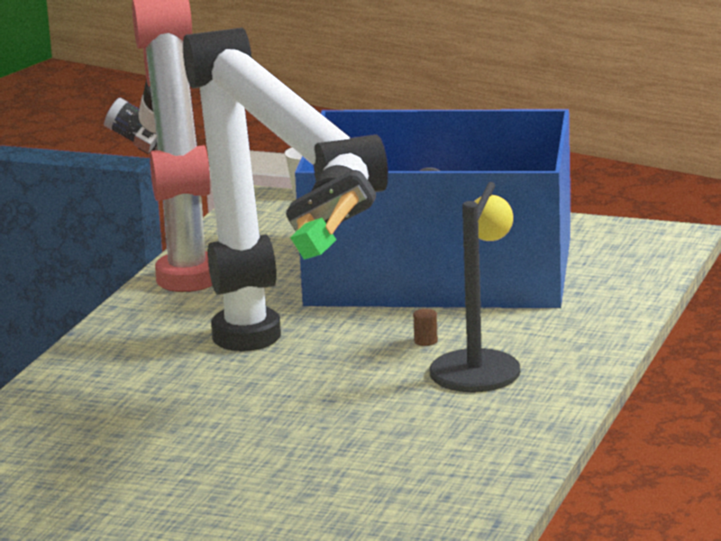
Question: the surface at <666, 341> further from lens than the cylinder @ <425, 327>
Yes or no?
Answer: Yes

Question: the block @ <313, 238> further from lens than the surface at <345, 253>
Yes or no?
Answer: No

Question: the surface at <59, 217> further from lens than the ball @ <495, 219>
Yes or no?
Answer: Yes

